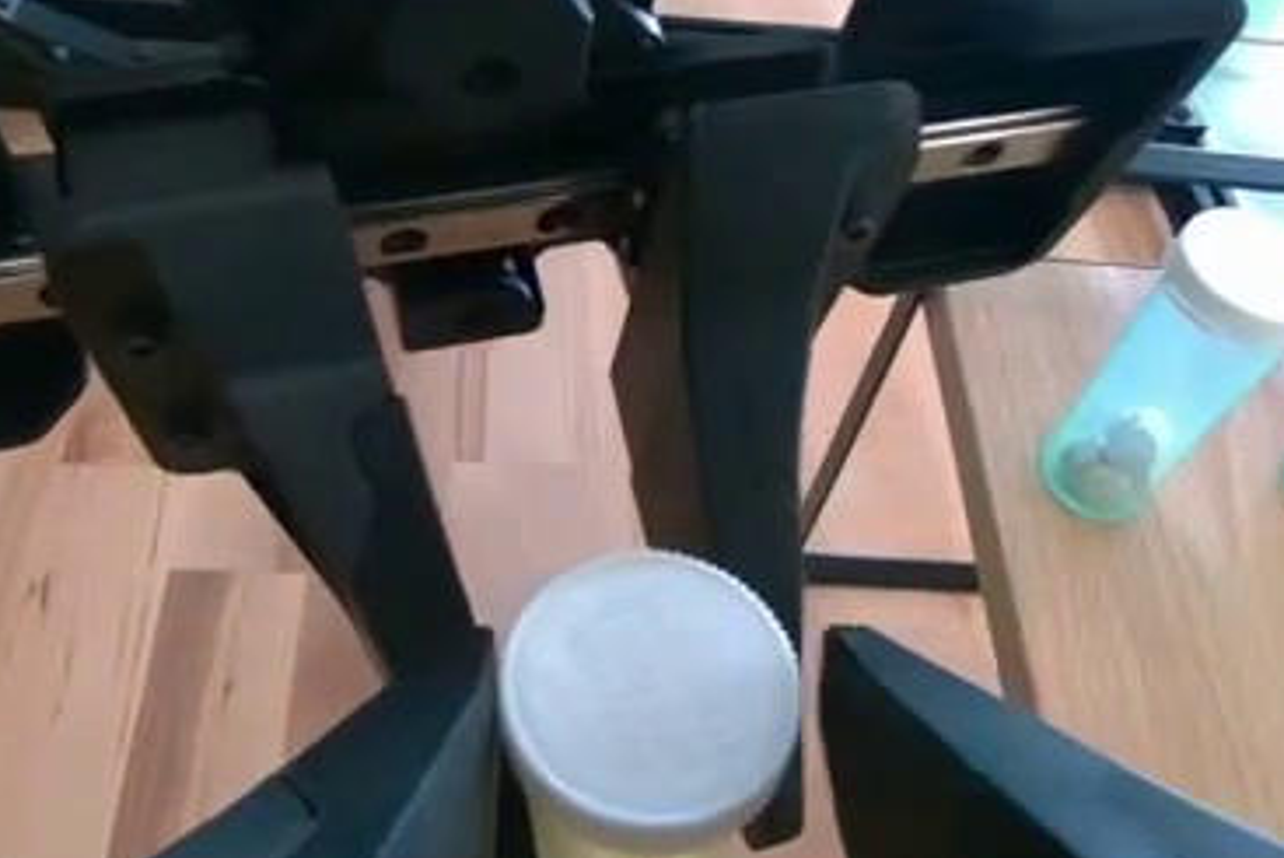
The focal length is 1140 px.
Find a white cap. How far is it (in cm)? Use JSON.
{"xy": [642, 695], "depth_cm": 9.8}
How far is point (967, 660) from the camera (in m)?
0.376
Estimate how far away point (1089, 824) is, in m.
0.066
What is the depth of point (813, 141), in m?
0.127
